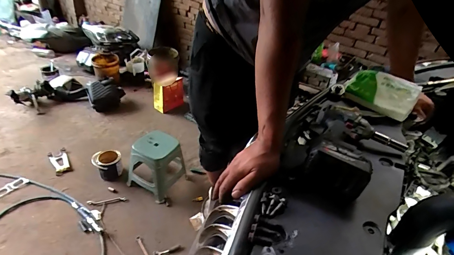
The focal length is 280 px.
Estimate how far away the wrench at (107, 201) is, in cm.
176.2
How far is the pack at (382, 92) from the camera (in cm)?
81.3
